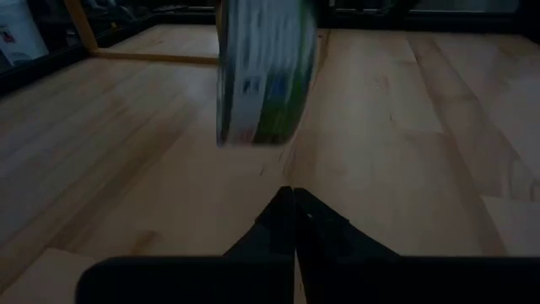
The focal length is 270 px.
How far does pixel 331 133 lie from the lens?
0.257 meters

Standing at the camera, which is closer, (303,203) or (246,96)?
(303,203)

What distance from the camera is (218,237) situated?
17.2 centimetres

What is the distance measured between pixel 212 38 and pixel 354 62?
0.270m

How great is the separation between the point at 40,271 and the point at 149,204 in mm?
68

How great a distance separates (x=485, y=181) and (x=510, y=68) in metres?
0.268

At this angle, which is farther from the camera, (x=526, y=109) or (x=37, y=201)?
(x=526, y=109)

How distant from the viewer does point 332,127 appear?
26.5 centimetres

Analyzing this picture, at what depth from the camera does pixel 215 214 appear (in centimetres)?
18.6

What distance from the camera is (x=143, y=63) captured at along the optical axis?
1.374 ft

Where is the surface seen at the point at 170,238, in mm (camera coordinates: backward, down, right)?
(-172, 53, -64)

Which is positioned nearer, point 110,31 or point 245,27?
point 245,27

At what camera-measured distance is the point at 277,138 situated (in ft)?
0.438

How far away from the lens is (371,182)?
205 mm

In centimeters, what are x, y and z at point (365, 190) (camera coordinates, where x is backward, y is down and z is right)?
(-19.9, 2.6, 6.8)

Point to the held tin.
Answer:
[263, 76]

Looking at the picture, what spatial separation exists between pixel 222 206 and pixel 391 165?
5.42 inches

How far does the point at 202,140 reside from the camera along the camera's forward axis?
0.254 m
